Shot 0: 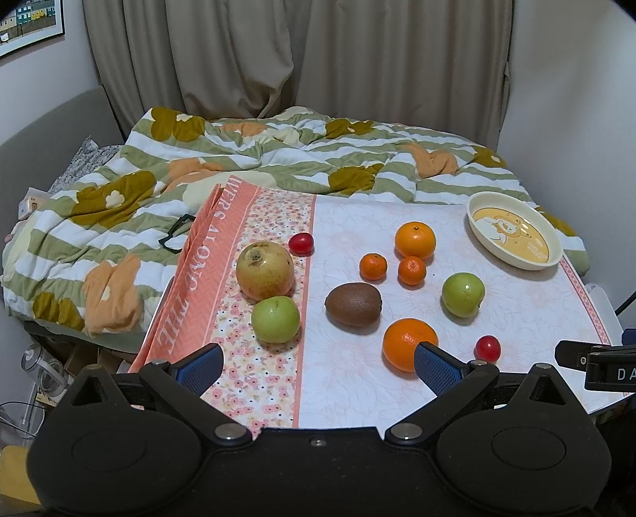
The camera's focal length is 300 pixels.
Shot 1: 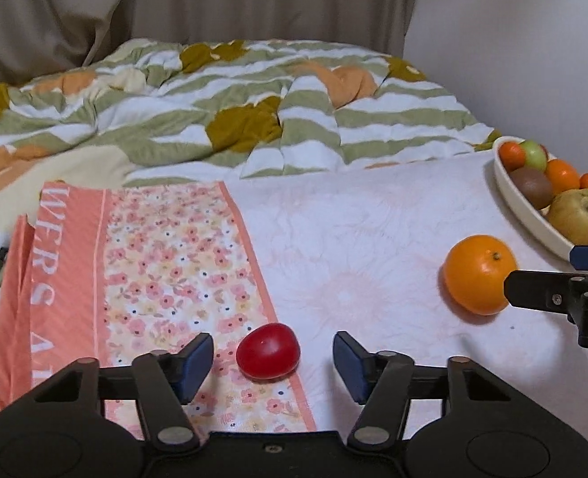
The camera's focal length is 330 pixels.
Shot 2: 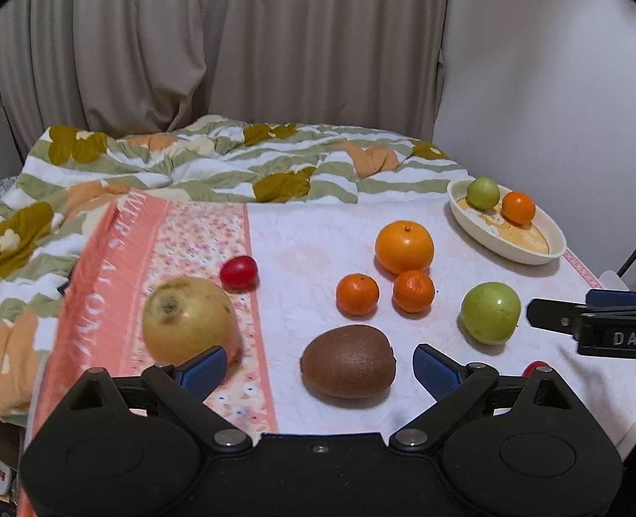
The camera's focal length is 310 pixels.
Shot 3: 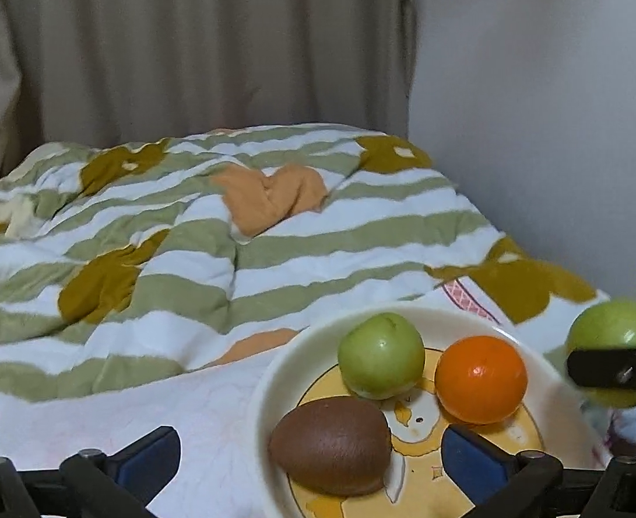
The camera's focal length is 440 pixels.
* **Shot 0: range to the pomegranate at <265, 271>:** 32.8 cm
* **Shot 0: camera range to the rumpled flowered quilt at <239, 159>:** 99.2 cm
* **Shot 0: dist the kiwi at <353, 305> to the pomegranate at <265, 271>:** 10.3 cm
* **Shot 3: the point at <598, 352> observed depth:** 15.6 cm
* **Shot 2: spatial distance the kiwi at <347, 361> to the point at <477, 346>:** 13.5 cm
